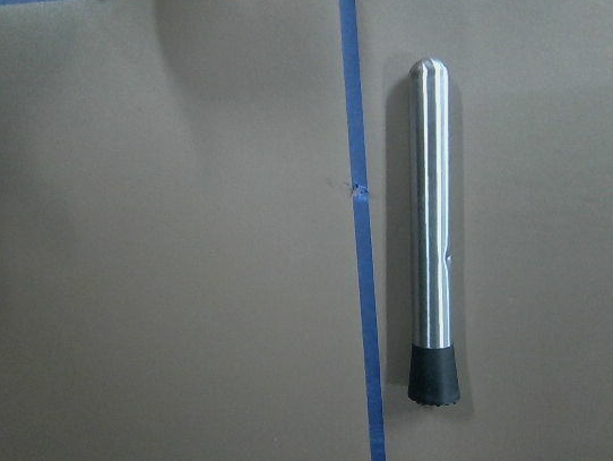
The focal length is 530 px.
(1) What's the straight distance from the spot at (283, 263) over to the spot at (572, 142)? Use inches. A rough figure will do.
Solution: 8
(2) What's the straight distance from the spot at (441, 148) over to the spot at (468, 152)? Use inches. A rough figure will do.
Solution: 1
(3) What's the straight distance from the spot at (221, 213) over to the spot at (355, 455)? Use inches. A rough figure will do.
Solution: 7
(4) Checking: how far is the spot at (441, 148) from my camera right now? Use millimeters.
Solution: 320
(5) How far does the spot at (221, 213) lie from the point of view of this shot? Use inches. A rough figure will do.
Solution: 13
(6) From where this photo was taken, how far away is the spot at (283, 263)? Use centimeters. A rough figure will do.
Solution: 33
